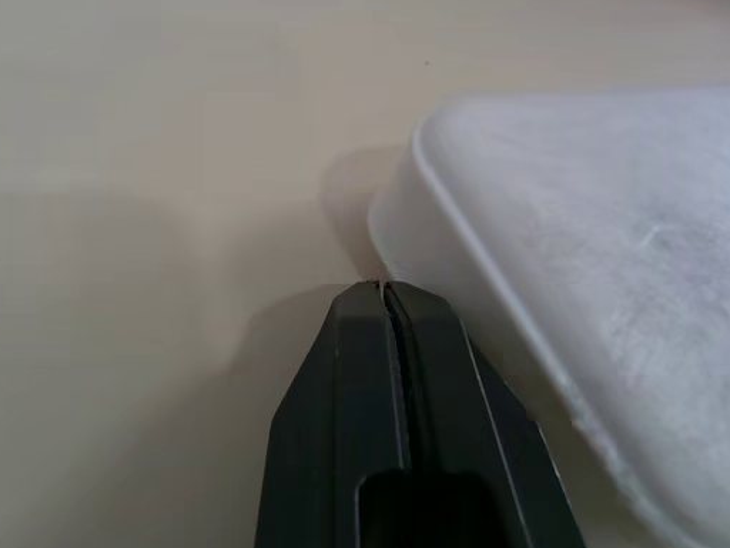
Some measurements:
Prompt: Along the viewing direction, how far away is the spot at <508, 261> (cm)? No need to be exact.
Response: 8cm

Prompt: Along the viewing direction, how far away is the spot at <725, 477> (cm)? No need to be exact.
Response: 7cm

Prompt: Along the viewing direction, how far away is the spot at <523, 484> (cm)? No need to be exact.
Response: 6cm

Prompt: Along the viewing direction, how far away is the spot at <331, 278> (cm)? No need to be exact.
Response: 11cm

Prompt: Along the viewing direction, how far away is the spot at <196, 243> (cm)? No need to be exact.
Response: 10cm

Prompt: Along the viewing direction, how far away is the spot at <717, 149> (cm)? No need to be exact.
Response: 12cm

